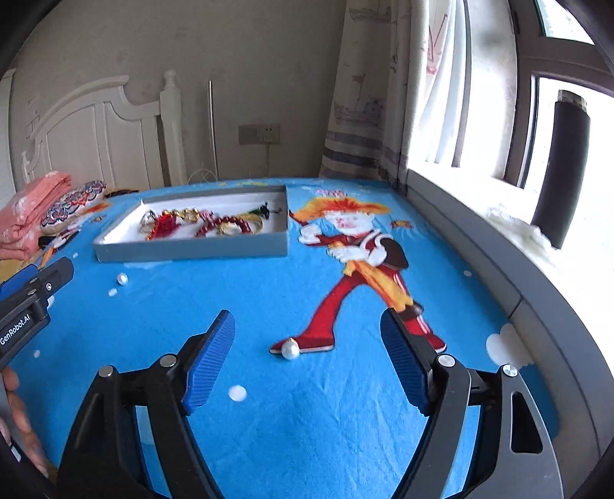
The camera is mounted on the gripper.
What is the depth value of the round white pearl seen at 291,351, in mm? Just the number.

168

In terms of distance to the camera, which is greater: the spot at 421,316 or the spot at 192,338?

spot at 421,316

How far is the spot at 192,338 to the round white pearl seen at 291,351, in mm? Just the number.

99

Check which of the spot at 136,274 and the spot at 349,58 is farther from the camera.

spot at 349,58

